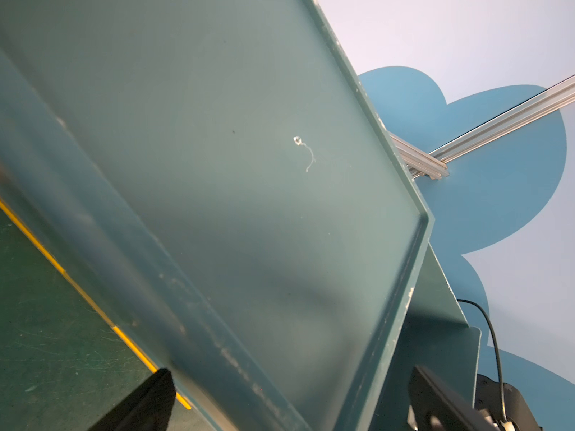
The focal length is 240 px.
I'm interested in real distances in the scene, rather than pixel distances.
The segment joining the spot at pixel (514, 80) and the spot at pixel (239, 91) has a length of 609 millimetres.
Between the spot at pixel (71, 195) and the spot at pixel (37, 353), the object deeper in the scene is the spot at pixel (37, 353).
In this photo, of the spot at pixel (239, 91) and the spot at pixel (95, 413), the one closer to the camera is the spot at pixel (239, 91).
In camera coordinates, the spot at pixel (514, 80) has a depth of 459 millimetres.
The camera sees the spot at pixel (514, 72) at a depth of 444 millimetres.
